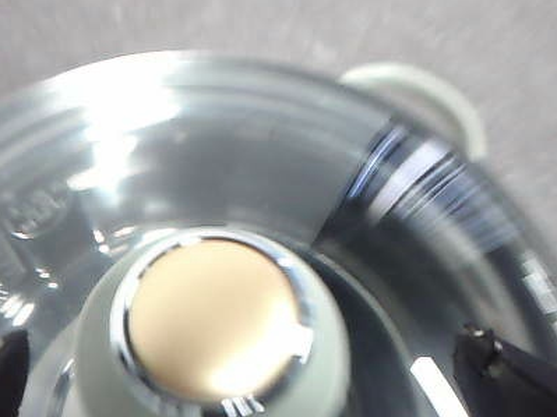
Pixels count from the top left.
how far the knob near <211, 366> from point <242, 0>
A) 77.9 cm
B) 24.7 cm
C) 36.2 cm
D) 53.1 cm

C

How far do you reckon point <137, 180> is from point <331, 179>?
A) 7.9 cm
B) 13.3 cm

A

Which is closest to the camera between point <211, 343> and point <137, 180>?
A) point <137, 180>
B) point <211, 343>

B

